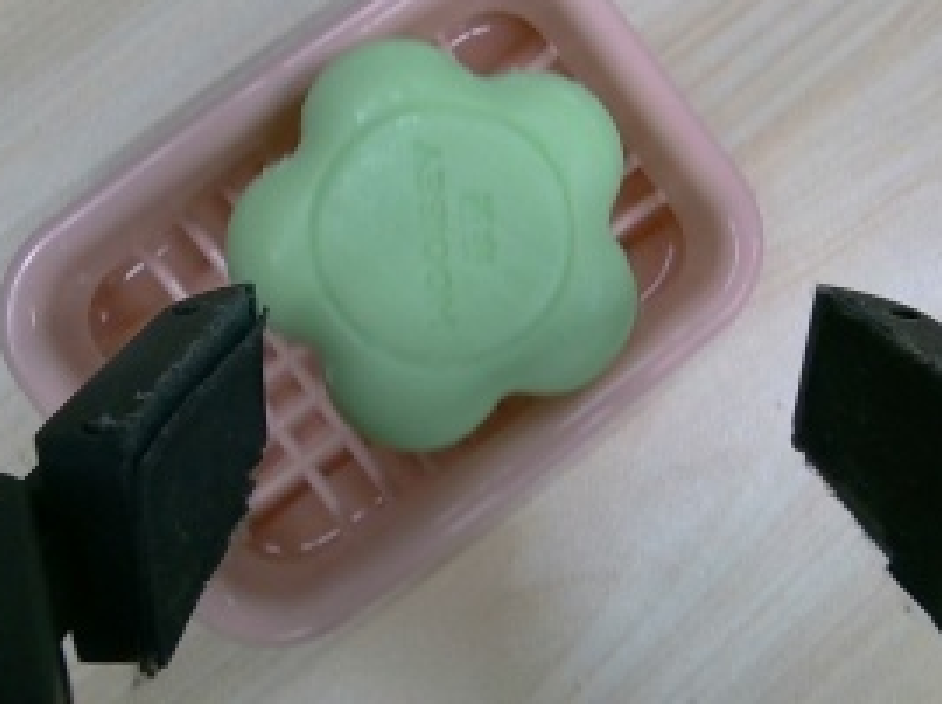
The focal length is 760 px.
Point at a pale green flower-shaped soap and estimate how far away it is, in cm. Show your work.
Position in the image: (425, 253)
Opposite edges: (323, 75), (573, 386)
Span in pixels = sqrt((573 - 323)^2 + (386 - 75)^2) = 399 px
True span: about 6.1 cm
Depth = focal length * true span / span in pixels = 760 * 6.1 / 399 = 11.6 cm
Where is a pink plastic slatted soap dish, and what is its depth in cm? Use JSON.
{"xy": [365, 513], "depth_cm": 14.2}
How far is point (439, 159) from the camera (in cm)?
11.3
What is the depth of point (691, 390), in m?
0.166
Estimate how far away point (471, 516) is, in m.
0.131
